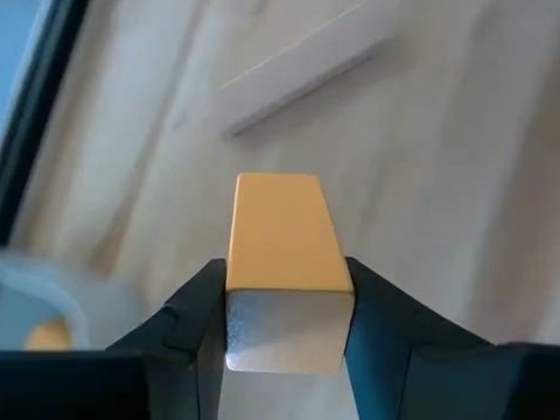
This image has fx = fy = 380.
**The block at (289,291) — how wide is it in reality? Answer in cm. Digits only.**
2.9

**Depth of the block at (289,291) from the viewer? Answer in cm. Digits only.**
8.6

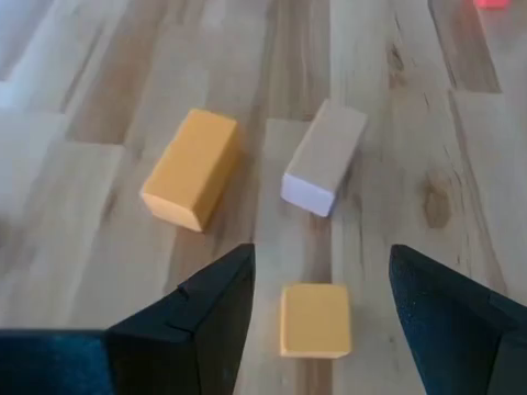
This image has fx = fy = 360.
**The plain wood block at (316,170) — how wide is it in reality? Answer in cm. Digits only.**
2.8

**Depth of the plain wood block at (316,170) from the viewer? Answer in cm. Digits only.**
19.1

